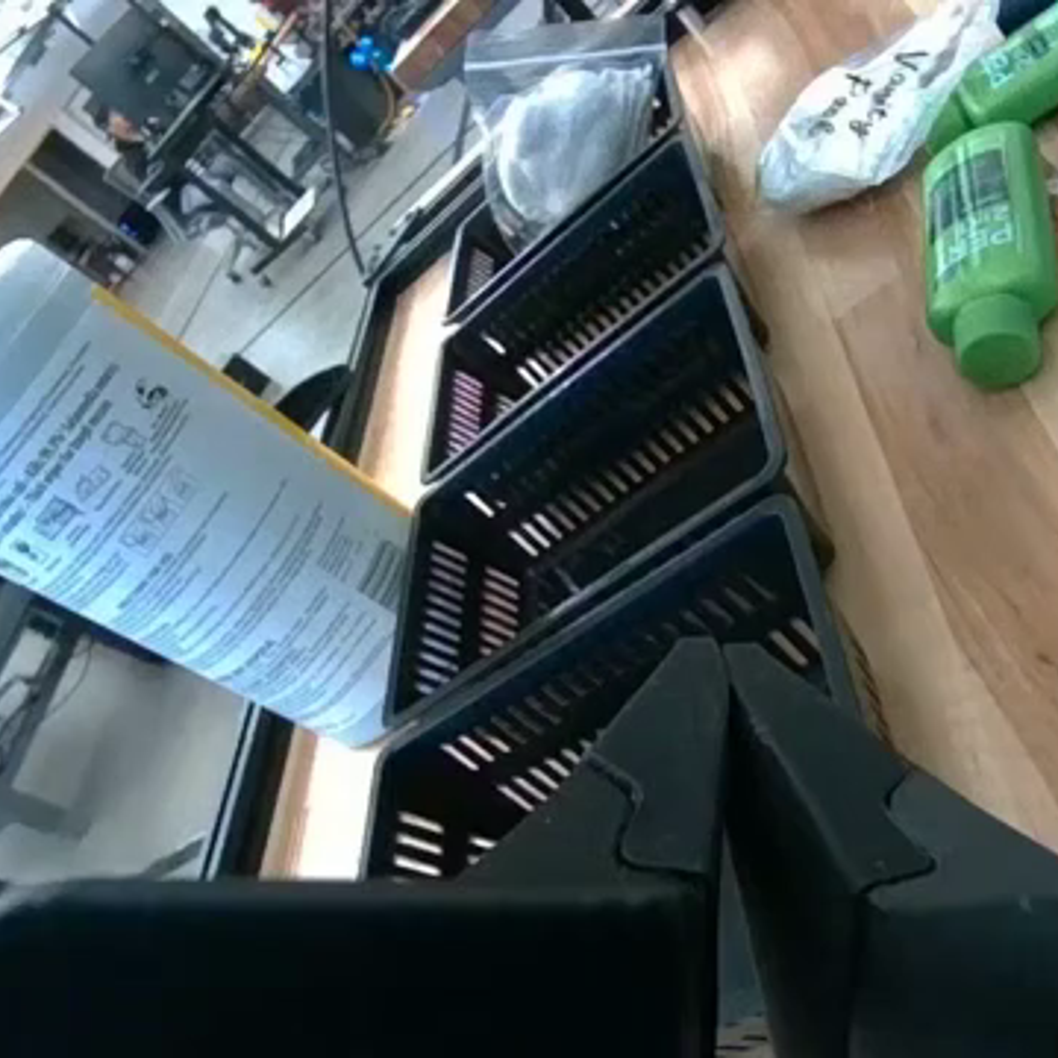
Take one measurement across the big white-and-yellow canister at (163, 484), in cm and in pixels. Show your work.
Physical span ~ 10.0 cm
Edge pixels: (94, 621), (219, 375)
Apparent span = sqrt((219 - 94)**2 + (621 - 375)**2) = 276 px
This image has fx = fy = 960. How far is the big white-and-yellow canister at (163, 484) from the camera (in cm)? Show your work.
Depth = focal length * physical span / apparent span = 960 * 10.0 / 276 = 34.8 cm
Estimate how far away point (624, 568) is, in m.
0.257
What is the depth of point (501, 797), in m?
0.306
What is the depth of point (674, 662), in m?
0.098
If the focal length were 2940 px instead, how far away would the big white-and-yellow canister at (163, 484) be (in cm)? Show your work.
Depth = focal length * physical span / apparent span = 2940 * 10.0 / 276 = 106.5 cm
